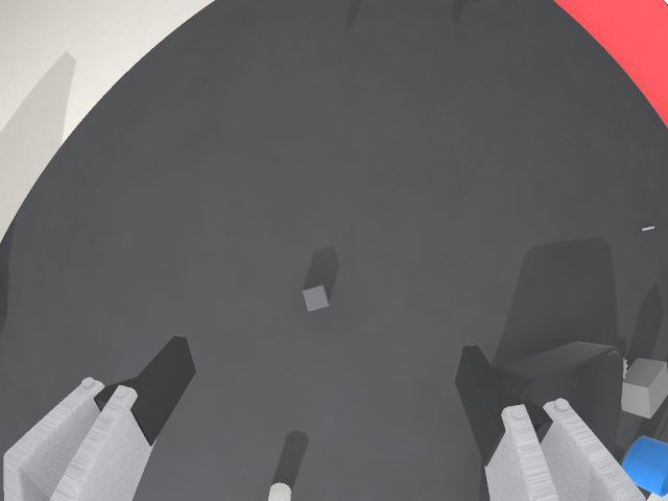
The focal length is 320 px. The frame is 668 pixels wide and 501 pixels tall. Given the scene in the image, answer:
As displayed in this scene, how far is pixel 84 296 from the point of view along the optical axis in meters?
0.243

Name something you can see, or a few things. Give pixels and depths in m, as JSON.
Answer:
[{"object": "block", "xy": [644, 387], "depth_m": 0.227}, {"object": "cap", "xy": [280, 493], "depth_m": 0.220}, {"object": "cube", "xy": [315, 297], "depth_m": 0.244}]

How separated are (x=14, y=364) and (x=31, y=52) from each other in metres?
1.926

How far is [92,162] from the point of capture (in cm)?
26.0

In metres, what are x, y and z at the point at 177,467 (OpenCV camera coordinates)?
(-0.146, 0.202, 0.230)

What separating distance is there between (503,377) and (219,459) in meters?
0.262

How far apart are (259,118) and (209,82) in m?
0.073

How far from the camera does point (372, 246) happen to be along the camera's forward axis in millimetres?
269

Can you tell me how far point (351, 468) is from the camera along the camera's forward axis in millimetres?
243

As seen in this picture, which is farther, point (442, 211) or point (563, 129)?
point (563, 129)

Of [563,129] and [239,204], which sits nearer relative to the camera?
[239,204]

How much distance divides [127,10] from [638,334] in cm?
202.2

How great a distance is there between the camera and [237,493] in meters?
0.232

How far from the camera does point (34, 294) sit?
23.7 cm

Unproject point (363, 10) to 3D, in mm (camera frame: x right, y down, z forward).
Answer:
(35, -279, 304)

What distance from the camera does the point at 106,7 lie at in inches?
40.38

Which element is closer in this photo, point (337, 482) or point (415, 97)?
point (337, 482)

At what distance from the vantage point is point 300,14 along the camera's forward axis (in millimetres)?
298
